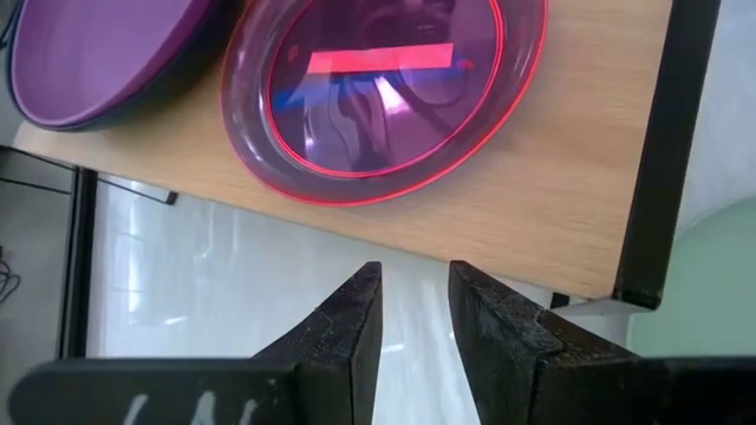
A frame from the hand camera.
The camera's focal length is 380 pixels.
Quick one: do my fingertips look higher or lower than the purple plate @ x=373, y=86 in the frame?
lower
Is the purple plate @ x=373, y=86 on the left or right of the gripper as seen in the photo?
left
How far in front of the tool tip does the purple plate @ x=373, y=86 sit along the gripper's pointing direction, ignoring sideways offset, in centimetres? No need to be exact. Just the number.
9
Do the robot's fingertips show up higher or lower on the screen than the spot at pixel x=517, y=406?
higher
